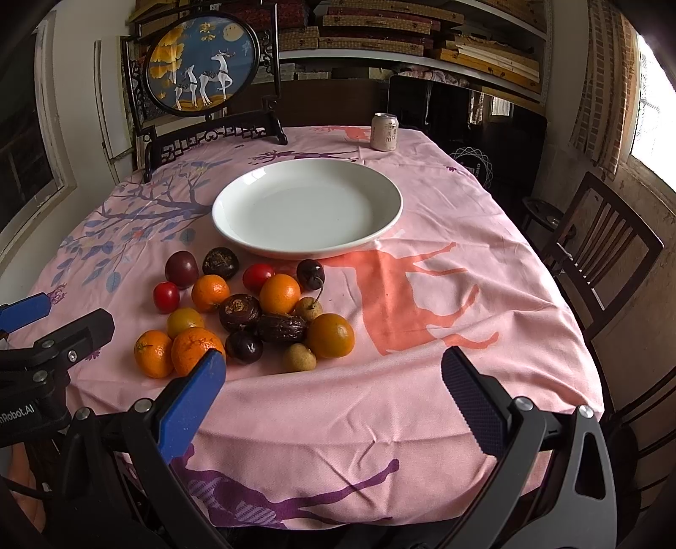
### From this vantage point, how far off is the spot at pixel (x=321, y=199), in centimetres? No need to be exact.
Roughly 38 cm.

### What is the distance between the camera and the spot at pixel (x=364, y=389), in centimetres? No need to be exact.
18 cm or so.

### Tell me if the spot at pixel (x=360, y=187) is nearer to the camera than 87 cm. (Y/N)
Y

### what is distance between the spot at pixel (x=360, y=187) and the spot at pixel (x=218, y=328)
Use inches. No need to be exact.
Best guess: 12 in.

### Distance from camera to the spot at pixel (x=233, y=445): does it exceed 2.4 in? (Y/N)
Y

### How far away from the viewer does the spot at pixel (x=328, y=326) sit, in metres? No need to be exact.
Estimated at 0.20 m.

